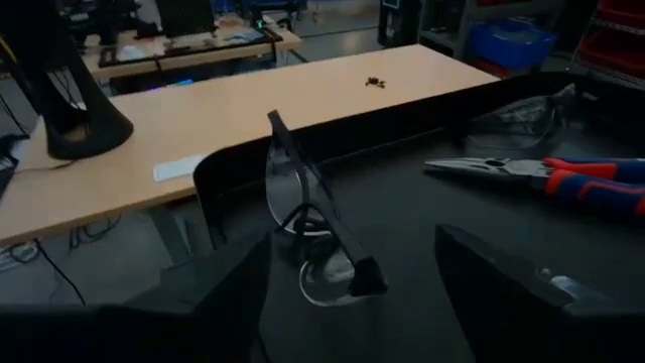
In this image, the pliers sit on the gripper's right.
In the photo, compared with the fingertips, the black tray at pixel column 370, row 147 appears higher.
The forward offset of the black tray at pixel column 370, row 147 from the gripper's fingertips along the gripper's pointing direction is 209 mm.
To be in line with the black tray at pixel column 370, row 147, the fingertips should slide 33 mm right.
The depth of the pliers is 233 mm.
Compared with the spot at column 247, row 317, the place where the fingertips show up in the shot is higher.
